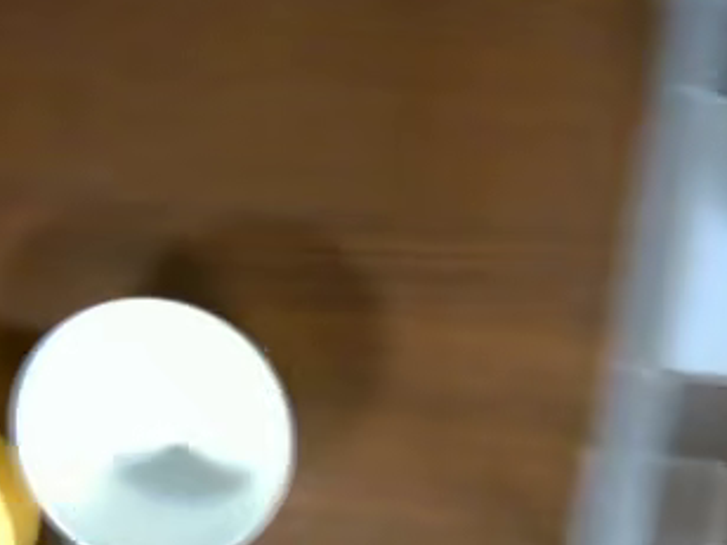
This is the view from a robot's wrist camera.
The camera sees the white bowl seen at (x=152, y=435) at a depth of 0.37m.
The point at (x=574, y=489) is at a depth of 0.35m.
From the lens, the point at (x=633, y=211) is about 0.34m away.
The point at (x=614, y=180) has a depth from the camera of 0.34m.
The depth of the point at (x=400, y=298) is 0.36m.
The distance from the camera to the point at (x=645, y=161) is 0.34m.
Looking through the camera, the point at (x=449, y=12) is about 0.35m away.
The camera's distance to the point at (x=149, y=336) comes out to 0.34m.
